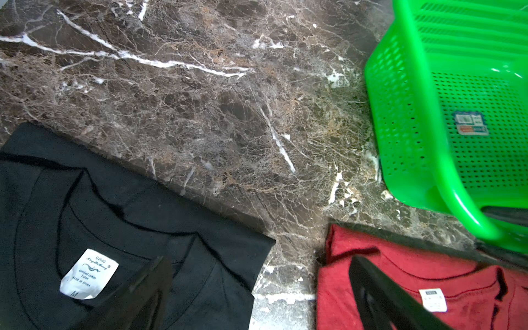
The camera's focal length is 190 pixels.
Would a 3 cm advance of the TCP along its approach vector fall short of the red cloth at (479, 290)?
Answer:
yes
Could you tell me how far to the left or right the green basket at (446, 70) is from the fingers? No need to be exact.
Answer:
right by 28 cm
Tell me whether the jaws would still fall short of the sticker at (83, 283) once pushed 1 cm along their axis.
Answer:
yes
What planar nudge makes the fingers point straight at the red cloth? No need to be exact.
Answer:
right by 24 cm, down by 13 cm
Advance the TCP 50 cm along its approach direction: would it remain short of the green basket?
Answer:
no
